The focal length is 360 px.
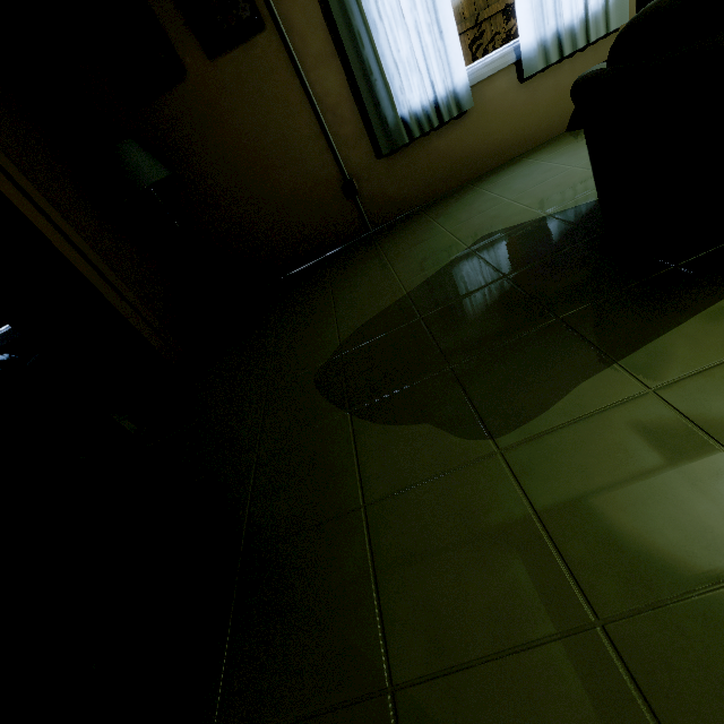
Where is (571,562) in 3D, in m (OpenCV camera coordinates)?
(0.52, 0.50, 0.90)

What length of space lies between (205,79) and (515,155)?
8.94ft

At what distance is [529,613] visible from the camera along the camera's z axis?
0.86 metres

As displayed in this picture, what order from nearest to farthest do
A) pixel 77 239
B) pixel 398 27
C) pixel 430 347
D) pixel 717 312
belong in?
pixel 717 312
pixel 430 347
pixel 77 239
pixel 398 27

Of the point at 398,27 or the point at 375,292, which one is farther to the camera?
the point at 398,27

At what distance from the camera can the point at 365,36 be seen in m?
2.74

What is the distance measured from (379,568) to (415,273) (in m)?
1.88

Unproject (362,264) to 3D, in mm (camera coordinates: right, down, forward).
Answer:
(5, -820, 3033)

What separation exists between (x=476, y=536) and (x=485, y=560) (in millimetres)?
67

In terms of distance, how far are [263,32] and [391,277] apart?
2.09m

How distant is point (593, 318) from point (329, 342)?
1.40m

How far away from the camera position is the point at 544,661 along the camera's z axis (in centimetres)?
79

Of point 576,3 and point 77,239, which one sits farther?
point 576,3

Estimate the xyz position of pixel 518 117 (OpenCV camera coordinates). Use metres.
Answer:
(1.39, -2.18, 3.22)

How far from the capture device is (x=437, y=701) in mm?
813

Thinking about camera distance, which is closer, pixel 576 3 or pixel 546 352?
pixel 546 352

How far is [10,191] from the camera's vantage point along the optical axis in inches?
84.0

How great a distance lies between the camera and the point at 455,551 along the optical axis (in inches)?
40.7

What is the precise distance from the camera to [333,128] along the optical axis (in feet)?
10.1

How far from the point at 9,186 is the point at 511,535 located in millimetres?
3141

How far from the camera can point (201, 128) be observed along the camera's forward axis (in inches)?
117

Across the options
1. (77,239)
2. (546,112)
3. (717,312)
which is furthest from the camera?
(546,112)

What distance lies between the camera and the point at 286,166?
10.5 ft
